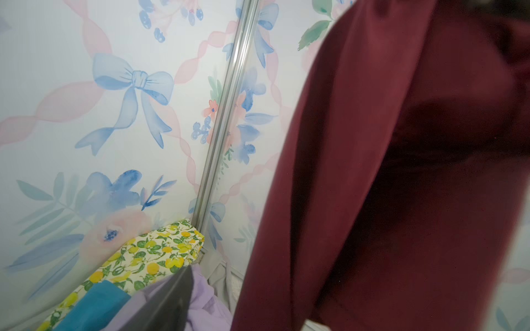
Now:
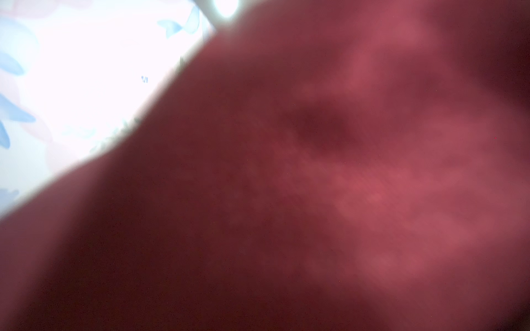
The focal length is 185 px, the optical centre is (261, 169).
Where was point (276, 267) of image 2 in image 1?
moved
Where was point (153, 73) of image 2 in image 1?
out of view
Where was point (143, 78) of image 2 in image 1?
out of view
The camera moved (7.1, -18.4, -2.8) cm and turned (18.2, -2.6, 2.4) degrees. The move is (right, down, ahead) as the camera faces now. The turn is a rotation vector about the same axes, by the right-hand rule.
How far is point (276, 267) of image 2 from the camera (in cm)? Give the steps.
Match in image 1: it moved, so can't triangulate
Estimated depth ≈ 5.5 cm
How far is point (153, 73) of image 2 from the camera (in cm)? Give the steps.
Match in image 1: out of view, so can't triangulate
Estimated depth ≈ 39.5 cm
